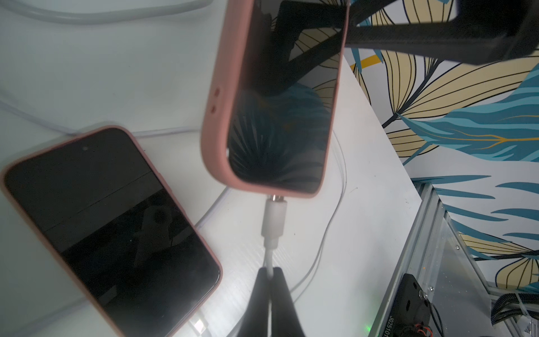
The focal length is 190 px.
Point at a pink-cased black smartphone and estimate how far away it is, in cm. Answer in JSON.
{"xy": [88, 192], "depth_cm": 13.1}
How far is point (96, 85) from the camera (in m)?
0.158
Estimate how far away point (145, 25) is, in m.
0.189
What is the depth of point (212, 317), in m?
0.163
